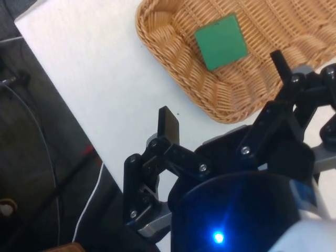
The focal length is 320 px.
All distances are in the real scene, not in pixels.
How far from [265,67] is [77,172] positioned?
1.10 metres

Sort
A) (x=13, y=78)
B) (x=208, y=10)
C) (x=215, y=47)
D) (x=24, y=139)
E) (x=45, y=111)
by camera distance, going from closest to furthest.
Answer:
(x=215, y=47) → (x=208, y=10) → (x=13, y=78) → (x=45, y=111) → (x=24, y=139)

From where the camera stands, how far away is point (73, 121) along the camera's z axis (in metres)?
1.42

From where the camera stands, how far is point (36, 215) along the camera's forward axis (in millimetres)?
1107

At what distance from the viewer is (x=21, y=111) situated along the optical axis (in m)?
1.50

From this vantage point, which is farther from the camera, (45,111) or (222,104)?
(45,111)

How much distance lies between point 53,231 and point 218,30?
1.35m

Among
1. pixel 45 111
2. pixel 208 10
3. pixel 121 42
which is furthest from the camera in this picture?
pixel 45 111

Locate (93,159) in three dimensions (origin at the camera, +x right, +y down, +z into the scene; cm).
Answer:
(-33.4, 12.2, 142.0)

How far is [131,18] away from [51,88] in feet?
3.37

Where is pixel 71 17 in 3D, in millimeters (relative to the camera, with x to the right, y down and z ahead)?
(-142, -167, 470)

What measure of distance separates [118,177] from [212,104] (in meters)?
0.24

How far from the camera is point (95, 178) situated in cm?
146.0

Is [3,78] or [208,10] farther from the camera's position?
[3,78]

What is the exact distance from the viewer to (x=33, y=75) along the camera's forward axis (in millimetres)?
1366

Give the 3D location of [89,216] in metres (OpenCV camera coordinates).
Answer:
(-0.304, 0.327, 1.236)

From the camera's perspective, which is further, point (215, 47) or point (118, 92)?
point (118, 92)

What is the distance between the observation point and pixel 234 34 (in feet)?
1.22

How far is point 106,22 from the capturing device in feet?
1.52

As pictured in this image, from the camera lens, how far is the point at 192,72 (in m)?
0.43

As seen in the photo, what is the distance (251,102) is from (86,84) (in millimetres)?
261

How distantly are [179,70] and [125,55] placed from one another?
0.357ft

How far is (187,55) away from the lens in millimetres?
434
